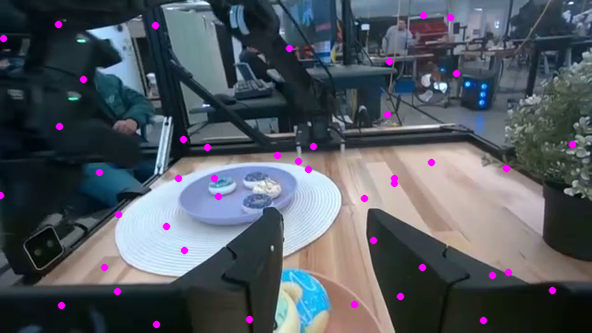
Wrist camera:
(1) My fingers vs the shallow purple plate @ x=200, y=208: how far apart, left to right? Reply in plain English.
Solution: Should be 6.6 inches to the left.
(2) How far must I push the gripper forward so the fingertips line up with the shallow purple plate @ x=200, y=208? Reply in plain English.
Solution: I'd say 13.1 inches.
